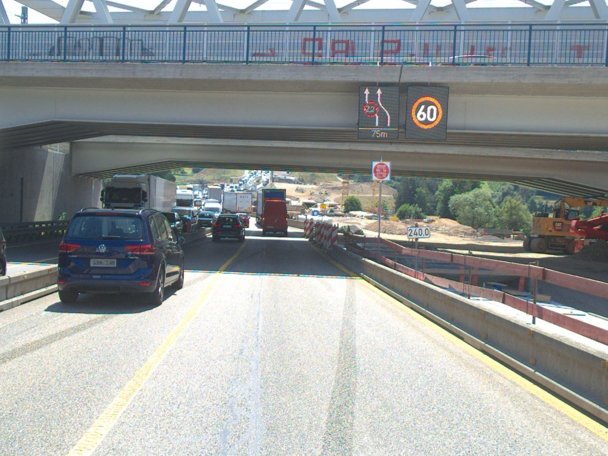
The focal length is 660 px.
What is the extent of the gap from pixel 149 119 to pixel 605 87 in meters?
15.9

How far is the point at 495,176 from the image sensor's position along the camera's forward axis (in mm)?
55211

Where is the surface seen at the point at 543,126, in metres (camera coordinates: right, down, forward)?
(7.85, -3.18, 21.80)

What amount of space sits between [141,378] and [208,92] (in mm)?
18990

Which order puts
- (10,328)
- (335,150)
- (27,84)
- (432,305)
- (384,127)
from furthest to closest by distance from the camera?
1. (335,150)
2. (27,84)
3. (384,127)
4. (432,305)
5. (10,328)

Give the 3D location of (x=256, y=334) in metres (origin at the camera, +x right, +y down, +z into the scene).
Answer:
(-0.66, 1.42, 9.18)

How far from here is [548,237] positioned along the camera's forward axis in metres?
48.1

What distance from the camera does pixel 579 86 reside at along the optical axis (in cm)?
2117

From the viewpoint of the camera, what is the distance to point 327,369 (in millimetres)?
6981

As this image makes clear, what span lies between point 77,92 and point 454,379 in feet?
73.3

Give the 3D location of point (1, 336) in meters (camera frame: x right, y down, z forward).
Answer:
(-3.90, 1.33, 8.41)

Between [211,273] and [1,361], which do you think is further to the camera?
[211,273]

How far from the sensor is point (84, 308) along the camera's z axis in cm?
1096

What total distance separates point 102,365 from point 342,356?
106 inches

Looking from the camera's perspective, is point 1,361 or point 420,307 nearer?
point 1,361

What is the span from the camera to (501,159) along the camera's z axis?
51.4 m

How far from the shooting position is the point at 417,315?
37.3ft

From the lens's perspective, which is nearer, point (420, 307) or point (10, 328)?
point (10, 328)

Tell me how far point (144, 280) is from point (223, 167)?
53.5 m

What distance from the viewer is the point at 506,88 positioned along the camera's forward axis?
858 inches

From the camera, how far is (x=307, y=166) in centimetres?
5616

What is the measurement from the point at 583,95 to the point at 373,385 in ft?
61.2

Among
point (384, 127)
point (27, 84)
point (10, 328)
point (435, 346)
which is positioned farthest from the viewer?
point (27, 84)
